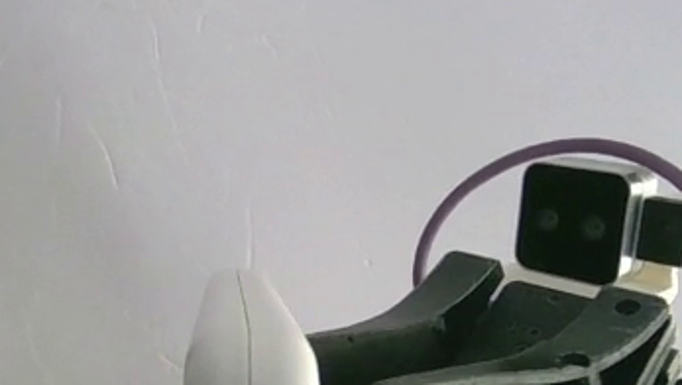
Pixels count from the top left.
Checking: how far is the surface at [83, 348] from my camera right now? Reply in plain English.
The surface at [83, 348] has a depth from the camera of 30.3 inches.
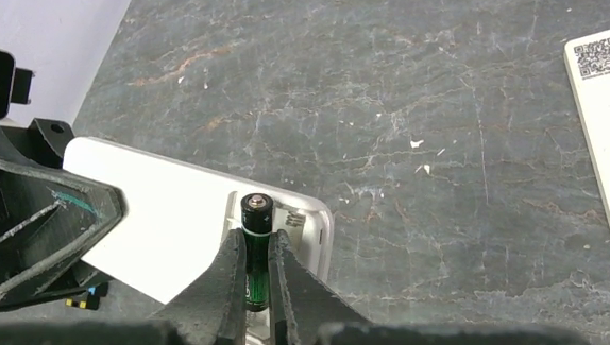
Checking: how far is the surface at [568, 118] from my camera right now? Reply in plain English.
The surface at [568, 118] has a depth from the camera of 13.9 inches.
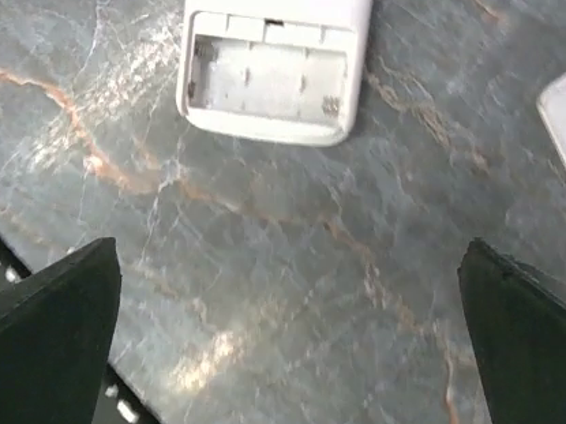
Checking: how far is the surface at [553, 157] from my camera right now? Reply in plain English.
The surface at [553, 157] has a depth from the camera of 7.2 inches.
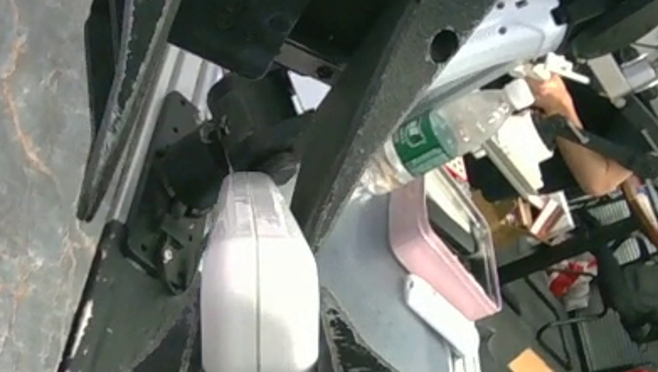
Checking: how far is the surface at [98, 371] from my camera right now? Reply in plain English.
The surface at [98, 371] has a depth from the camera of 18.5 inches.
